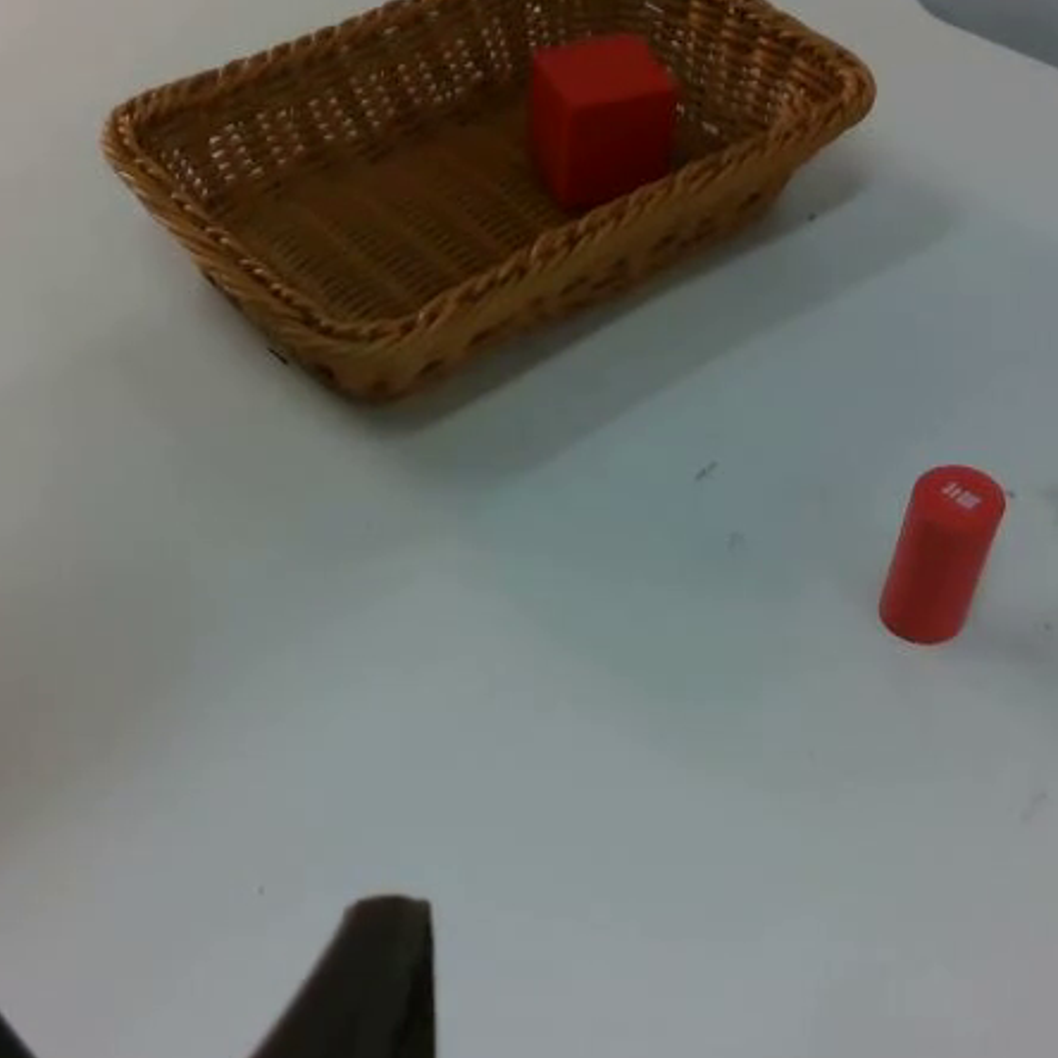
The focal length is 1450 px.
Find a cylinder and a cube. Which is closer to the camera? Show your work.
Cylinder: at (940, 558), depth ≈ 47.0 cm
Cube: at (599, 115), depth ≈ 60.4 cm
Depths: 47.0 < 60.4
Closer: cylinder
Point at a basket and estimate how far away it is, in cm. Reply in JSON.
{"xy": [520, 287], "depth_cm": 54.3}
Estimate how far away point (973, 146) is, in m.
0.70
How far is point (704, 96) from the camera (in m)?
0.69
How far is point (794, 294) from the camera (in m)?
0.63
